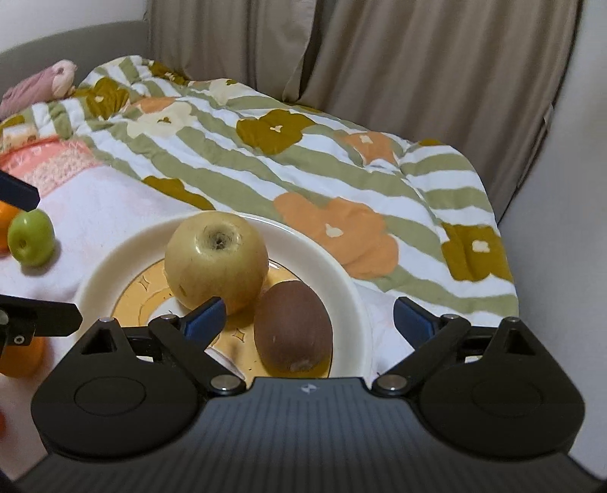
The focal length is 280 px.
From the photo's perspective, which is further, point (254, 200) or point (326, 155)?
point (326, 155)

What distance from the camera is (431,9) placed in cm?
76.5

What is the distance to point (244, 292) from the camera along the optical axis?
0.570 feet

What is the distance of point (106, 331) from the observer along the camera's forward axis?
0.072m

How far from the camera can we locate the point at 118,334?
2.76 inches

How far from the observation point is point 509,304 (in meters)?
0.429

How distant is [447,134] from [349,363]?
1.181 metres

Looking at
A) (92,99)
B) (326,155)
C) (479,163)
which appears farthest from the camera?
(479,163)

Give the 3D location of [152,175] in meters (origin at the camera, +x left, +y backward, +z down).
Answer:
(0.392, -0.632, -0.146)

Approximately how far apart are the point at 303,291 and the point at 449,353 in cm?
12.3

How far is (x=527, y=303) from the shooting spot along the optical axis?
681 mm

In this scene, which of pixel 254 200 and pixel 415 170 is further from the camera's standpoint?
pixel 415 170

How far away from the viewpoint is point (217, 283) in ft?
0.527

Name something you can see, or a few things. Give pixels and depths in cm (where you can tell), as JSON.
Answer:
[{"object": "orange", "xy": [21, 354]}, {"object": "yellow apple", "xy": [216, 259], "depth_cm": 16.1}, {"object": "kiwi", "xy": [292, 326], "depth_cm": 16.2}, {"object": "small green fruit", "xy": [31, 237]}, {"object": "plate", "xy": [352, 303], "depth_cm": 19.1}]

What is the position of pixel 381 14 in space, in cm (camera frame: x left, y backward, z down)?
(-29.7, -84.8, -86.8)

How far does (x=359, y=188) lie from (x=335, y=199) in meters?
0.074

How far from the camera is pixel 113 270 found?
175 millimetres

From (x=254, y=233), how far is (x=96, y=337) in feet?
0.407
